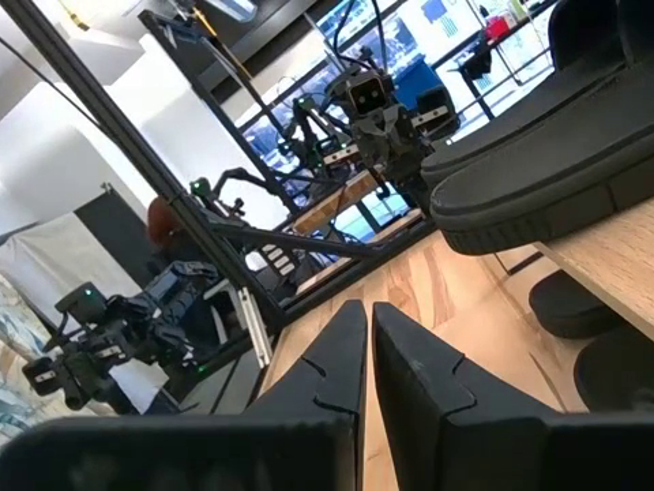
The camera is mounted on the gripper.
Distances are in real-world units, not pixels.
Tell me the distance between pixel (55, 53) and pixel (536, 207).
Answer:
Around 80.6 centimetres.
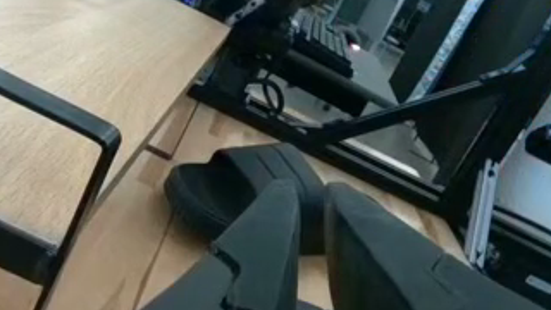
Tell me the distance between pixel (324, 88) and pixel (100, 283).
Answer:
Around 66.2 centimetres.
